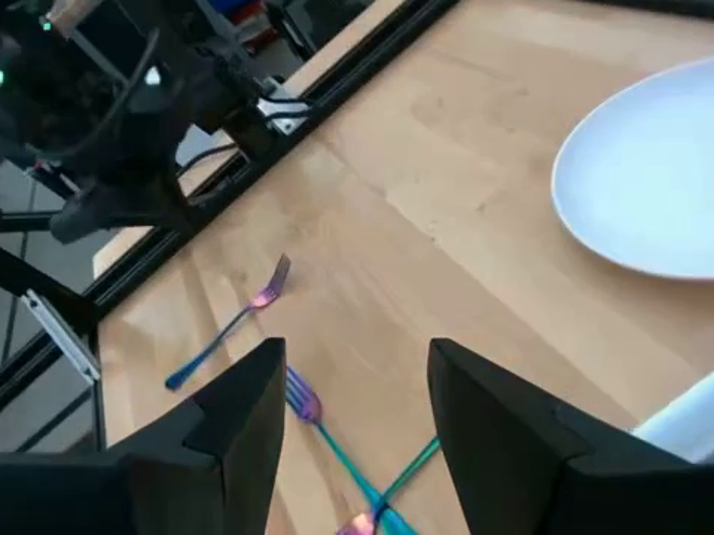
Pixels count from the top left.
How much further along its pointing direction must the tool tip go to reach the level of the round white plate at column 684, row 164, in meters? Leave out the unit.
0.260
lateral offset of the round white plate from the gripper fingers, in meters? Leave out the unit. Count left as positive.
-0.261
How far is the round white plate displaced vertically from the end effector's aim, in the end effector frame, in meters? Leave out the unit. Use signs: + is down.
-0.006
